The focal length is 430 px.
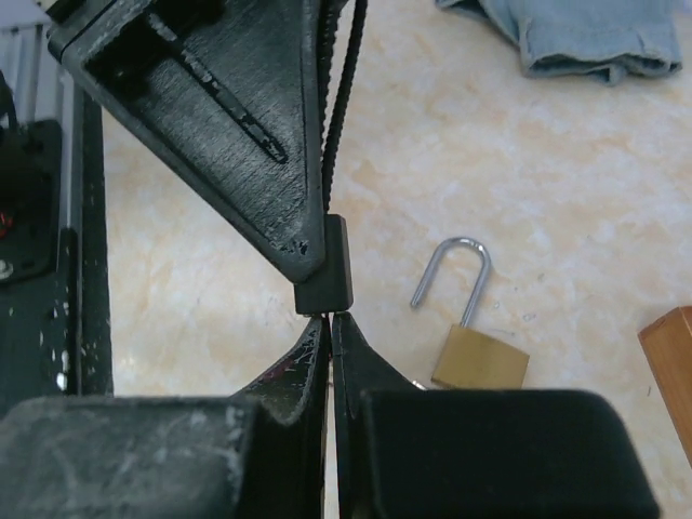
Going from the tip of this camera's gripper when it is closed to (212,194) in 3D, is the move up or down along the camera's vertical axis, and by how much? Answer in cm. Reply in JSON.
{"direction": "up", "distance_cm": 3.9}

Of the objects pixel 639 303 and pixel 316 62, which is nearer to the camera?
pixel 316 62

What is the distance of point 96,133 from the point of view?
0.449 m

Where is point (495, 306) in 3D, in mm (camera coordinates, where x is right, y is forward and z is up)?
(116, 327, -34)

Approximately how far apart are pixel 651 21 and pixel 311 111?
0.534 metres

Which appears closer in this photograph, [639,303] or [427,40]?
[639,303]

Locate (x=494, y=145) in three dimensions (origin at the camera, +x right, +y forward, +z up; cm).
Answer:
(14.6, 41.5, 11.6)

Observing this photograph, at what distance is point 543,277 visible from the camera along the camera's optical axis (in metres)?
0.338

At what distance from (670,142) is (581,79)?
4.52 inches

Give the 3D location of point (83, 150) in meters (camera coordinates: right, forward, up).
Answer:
(-0.273, 0.437, 0.117)

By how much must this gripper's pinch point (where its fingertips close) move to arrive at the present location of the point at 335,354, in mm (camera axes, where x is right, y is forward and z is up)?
(1, -46, -2)

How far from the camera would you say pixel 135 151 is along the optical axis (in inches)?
16.85

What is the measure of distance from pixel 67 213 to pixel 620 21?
60.1 cm

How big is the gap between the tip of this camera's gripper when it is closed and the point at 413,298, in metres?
0.188

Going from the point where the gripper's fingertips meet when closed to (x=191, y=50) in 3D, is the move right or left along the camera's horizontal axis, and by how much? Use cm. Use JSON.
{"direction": "left", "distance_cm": 3.7}

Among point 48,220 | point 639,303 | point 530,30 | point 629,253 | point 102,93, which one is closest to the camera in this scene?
point 102,93

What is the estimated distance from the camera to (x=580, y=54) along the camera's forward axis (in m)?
0.431

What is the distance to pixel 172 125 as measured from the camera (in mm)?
115

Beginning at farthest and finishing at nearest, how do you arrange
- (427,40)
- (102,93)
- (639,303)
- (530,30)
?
(427,40) > (530,30) > (639,303) > (102,93)

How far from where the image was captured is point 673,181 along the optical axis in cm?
38.4

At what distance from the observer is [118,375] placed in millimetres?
308

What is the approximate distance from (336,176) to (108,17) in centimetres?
30.6

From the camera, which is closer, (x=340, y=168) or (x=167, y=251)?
(x=167, y=251)

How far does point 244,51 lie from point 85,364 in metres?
0.297

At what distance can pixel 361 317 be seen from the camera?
0.326 metres

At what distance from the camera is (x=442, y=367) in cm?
28.9

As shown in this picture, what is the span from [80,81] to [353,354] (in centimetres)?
9.3
